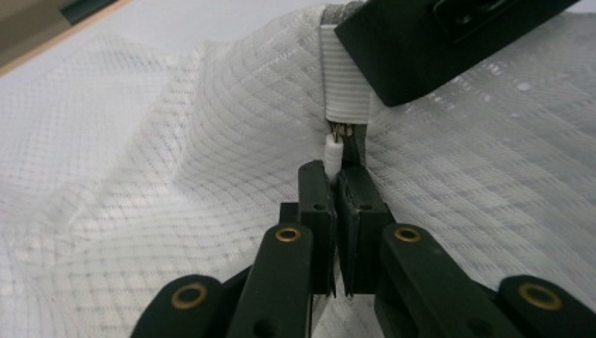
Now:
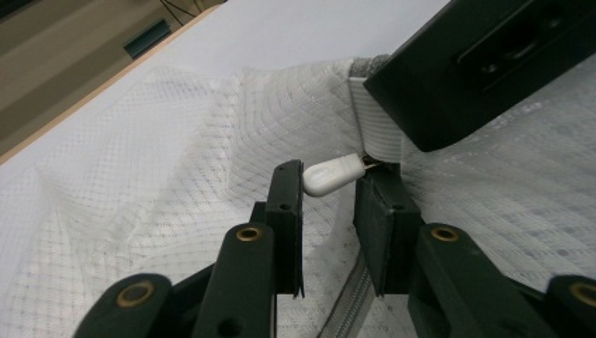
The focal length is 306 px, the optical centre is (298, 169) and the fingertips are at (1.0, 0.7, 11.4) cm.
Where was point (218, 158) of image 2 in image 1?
[175, 136]
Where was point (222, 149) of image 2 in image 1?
[180, 127]
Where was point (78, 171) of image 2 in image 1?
[3, 146]
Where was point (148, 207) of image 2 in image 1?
[93, 188]
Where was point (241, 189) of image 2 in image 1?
[191, 168]
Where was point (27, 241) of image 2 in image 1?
out of view
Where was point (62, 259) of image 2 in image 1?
out of view
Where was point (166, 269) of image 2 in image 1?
[116, 252]
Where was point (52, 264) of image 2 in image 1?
out of view
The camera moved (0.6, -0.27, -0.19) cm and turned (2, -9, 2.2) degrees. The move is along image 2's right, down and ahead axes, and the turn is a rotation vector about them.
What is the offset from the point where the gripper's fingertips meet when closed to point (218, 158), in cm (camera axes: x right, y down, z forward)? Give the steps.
In image 1: (175, 136)
Lens distortion: small
Corrected for the turn = (175, 136) rotated by (-2, 9, -2.2) degrees = (227, 152)
Disparity in x = 227 − 218 = 9 px, too small to triangulate
Depth by eye ≈ 18.4 cm
Right of the camera = (x − centre x) × depth ÷ focal length = (218 − 298) × 18.4 ÷ 306 = -4.8 cm
Down from the camera = (y − centre y) × depth ÷ focal length = (158 − 169) × 18.4 ÷ 306 = -0.7 cm
From the fingertips = (right, down, depth) − fingertips = (-4.8, -0.7, 18.4) − (1.0, 0.7, 11.4) = (-5.8, -1.4, 7.0) cm
Is that point where the fingertips would close? no
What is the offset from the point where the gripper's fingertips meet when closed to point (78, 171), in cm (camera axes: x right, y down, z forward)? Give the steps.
In image 1: (3, 146)
Lens distortion: small
Corrected for the turn = (3, 146) rotated by (-2, 9, -2.2) degrees = (84, 168)
Disparity in x = 84 − 78 = 6 px, too small to triangulate
Depth by eye ≈ 23.7 cm
Right of the camera ≈ -17.3 cm
Down from the camera ≈ 0.1 cm
From the fingertips = (right, down, depth) − fingertips = (-17.3, 0.1, 23.7) − (1.0, 0.7, 11.4) = (-18.3, -0.6, 12.3) cm
Is that point where the fingertips would close? no
